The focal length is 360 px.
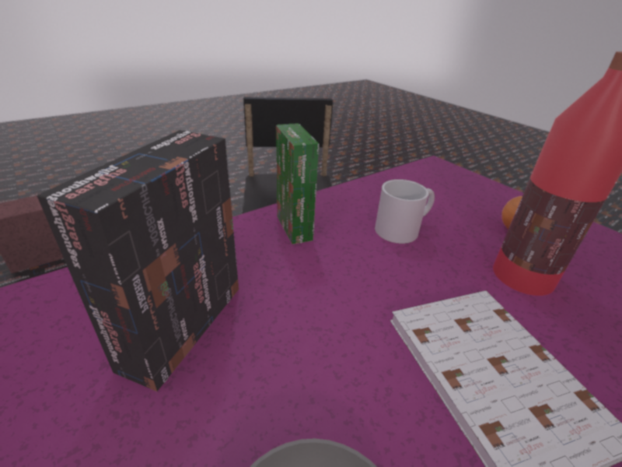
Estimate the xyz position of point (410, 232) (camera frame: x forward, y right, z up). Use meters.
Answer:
(0.608, 0.168, 0.002)

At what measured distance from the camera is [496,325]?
450mm

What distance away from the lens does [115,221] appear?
0.270m

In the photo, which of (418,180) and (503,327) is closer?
(503,327)

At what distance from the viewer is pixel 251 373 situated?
1.308 ft

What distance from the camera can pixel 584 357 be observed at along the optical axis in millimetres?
436

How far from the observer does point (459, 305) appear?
47.7 cm

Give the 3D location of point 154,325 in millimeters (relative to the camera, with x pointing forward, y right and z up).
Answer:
(344, -149, -88)

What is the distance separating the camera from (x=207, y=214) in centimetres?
38.7

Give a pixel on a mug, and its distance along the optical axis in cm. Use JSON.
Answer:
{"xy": [402, 212], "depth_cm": 58.5}

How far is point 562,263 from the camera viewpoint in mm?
492

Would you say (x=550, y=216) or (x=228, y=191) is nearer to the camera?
(x=228, y=191)

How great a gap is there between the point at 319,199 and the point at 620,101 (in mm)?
472

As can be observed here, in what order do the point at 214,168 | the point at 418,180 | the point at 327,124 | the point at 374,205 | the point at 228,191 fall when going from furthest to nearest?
the point at 327,124, the point at 418,180, the point at 374,205, the point at 228,191, the point at 214,168

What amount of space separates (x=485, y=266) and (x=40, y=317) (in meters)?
0.629

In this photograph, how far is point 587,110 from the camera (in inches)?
15.98

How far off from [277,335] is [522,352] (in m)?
0.286

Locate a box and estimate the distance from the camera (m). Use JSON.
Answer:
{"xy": [150, 250], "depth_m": 0.314}

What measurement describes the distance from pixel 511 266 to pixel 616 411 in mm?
202
